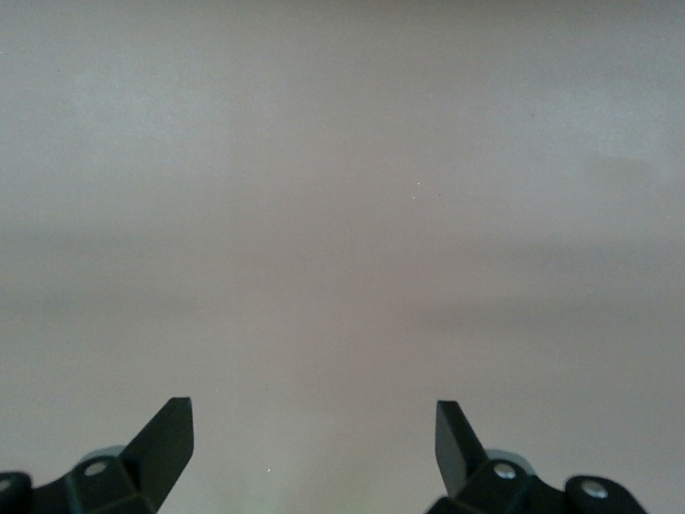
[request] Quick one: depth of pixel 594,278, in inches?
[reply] It's about 22.1 inches away.
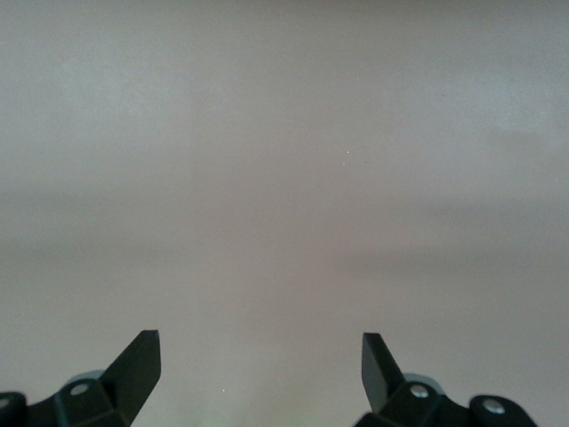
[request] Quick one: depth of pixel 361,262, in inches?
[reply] It's about 22.8 inches away.
